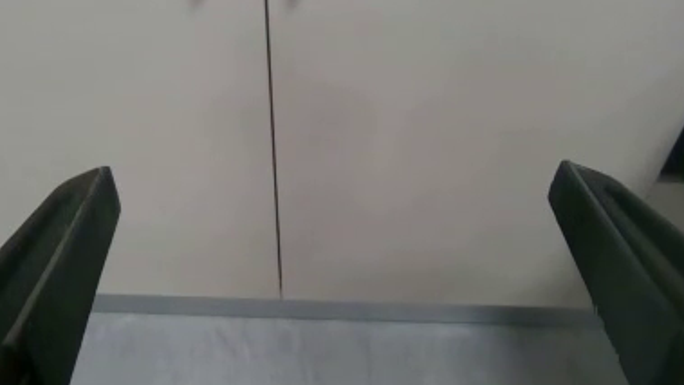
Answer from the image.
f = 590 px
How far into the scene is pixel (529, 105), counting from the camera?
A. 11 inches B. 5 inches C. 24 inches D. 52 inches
C
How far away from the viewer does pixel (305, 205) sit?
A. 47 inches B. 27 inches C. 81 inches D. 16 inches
B
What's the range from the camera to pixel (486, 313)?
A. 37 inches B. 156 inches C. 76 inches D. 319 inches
A
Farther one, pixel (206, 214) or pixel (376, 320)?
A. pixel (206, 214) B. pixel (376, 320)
B
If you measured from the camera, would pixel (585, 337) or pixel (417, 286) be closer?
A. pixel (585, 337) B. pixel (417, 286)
B
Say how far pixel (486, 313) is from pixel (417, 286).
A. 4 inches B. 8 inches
B
